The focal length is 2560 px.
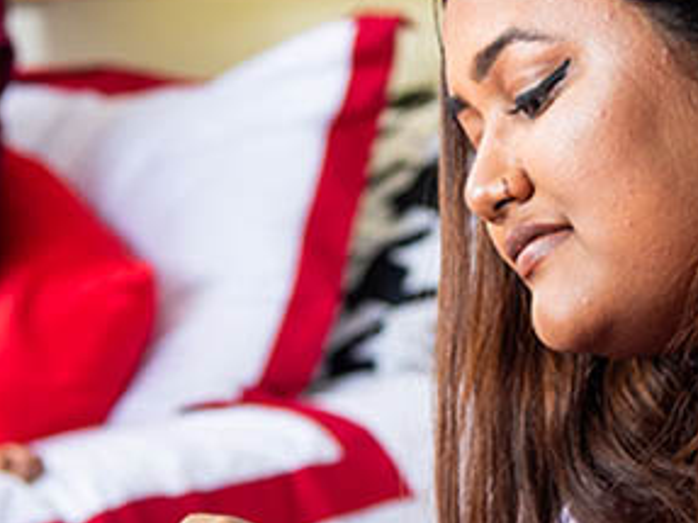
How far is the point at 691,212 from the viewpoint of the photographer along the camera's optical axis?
3.57 feet

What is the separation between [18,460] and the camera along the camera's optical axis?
78.4 inches

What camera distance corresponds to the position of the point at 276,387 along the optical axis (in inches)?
89.7

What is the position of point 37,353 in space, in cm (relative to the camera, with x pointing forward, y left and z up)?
(223, 27, -8)

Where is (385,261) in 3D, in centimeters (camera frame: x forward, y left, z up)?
(236, -3, 0)

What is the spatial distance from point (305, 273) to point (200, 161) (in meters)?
0.16

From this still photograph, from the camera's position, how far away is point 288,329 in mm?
2283

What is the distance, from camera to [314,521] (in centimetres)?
205

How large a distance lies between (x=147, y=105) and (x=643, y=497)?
133 cm

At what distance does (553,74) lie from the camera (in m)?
1.10

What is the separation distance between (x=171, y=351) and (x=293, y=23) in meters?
0.56

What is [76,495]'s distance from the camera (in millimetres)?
1971

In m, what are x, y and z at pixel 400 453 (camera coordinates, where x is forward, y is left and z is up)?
(2.15, -0.04, -0.16)

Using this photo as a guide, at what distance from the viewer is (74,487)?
77.9 inches

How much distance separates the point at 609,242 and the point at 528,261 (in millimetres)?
48

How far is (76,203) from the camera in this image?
92.0 inches
